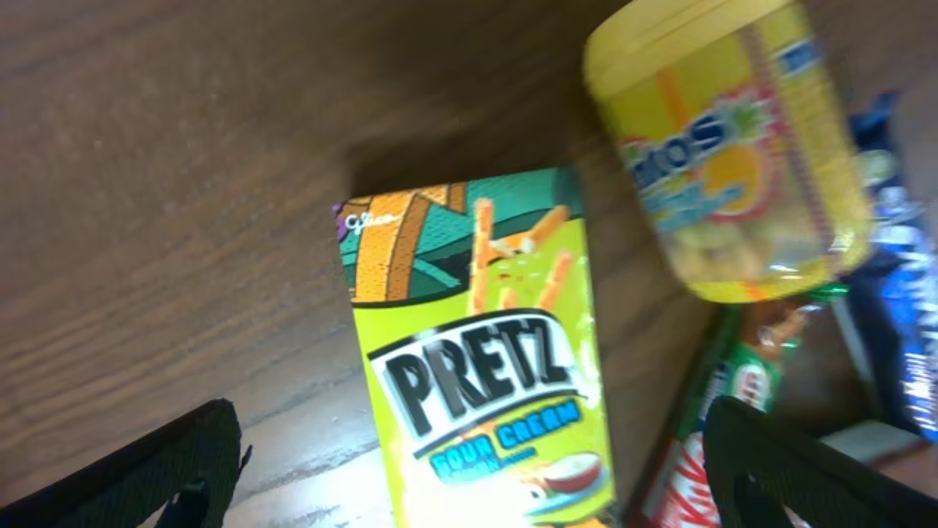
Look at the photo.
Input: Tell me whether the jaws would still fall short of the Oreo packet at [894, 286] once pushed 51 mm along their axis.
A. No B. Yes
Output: B
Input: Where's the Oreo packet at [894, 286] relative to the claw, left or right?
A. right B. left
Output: A
